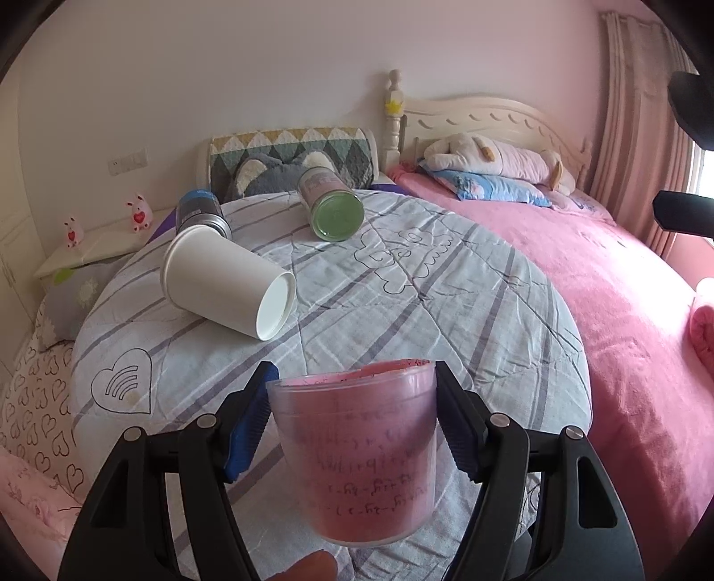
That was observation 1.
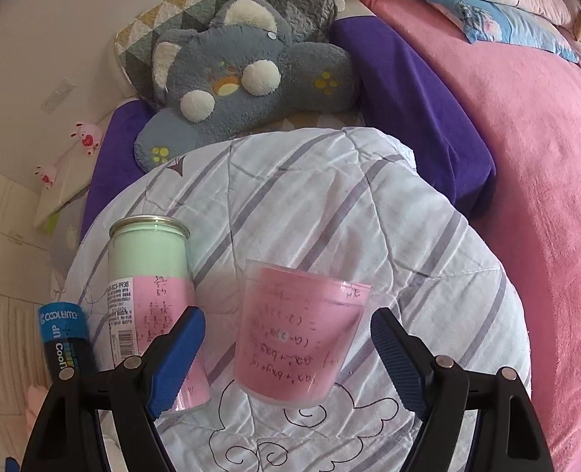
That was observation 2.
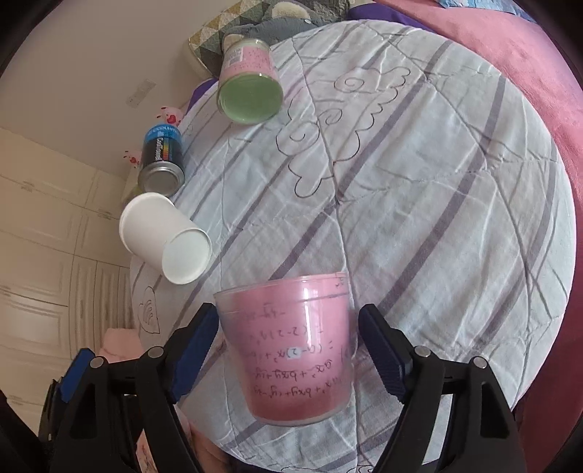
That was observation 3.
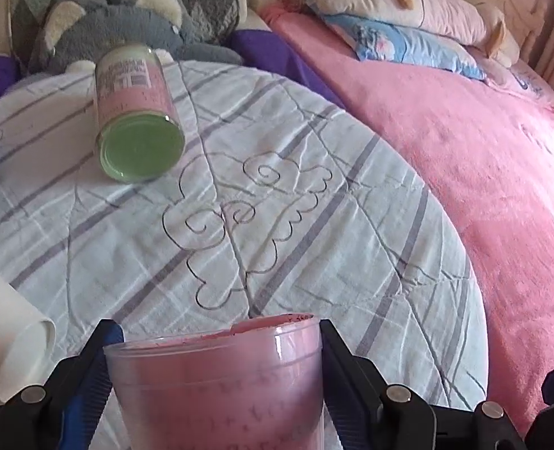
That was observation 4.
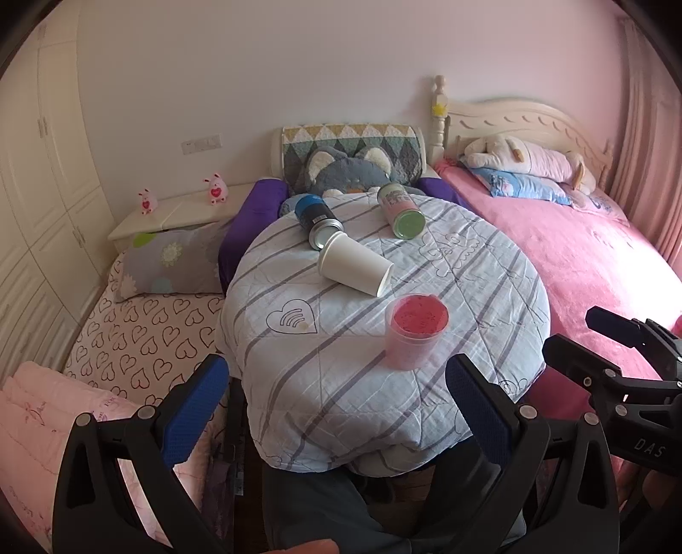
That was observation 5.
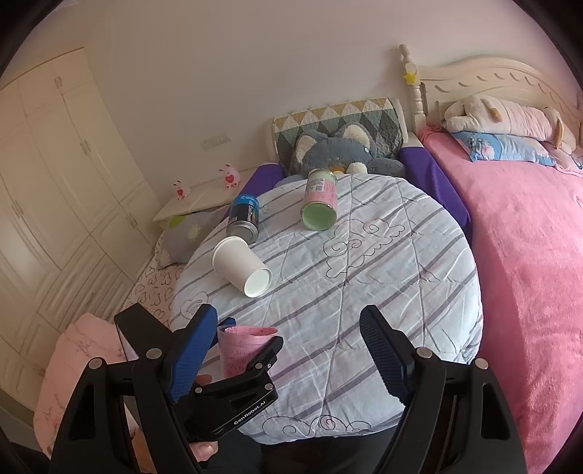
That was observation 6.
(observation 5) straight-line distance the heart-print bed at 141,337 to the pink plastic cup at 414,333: 1041 millimeters
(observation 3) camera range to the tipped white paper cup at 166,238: 159 millimeters
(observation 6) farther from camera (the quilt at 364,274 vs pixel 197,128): pixel 197,128
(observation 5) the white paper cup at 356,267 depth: 348 millimeters
